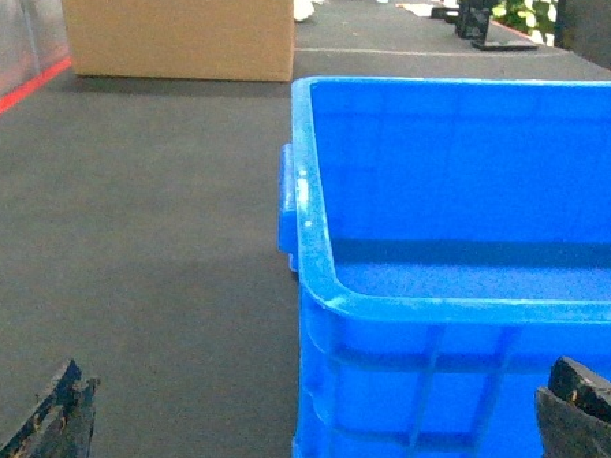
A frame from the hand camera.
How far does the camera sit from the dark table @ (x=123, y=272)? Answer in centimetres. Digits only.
50.8

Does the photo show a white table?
no

